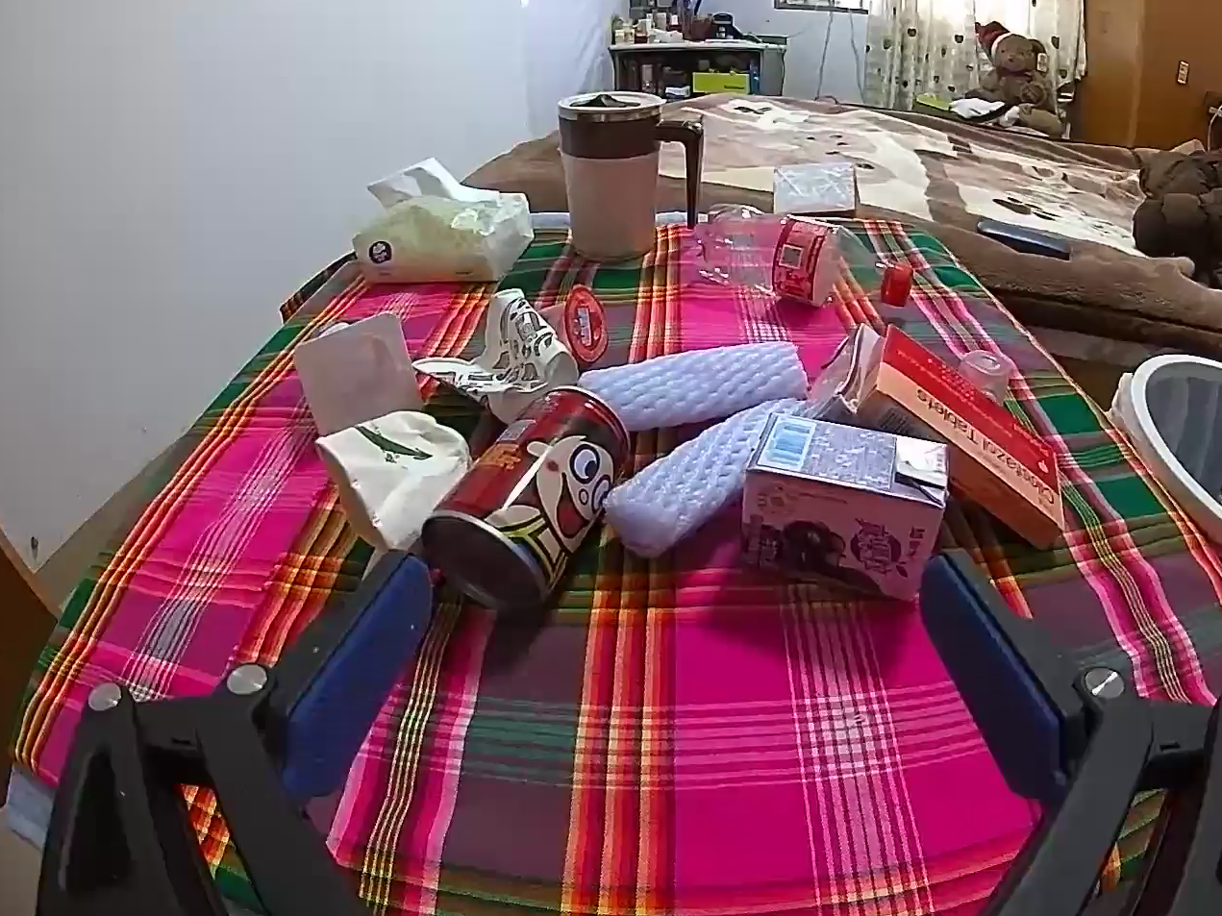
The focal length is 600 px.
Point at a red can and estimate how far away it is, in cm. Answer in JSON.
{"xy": [507, 531], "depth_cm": 18.3}
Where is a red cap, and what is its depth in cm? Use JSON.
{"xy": [897, 280], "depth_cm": 36.8}
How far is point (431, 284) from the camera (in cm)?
46.0
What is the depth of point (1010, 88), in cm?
205.4
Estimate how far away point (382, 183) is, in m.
0.454
